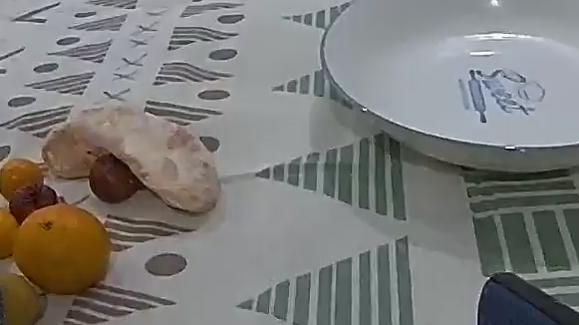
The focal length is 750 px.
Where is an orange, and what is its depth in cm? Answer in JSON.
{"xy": [63, 247], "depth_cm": 31.0}
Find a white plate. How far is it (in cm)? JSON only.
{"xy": [489, 67], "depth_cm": 42.6}
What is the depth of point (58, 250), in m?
0.310
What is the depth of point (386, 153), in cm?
37.3
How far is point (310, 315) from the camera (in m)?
0.292
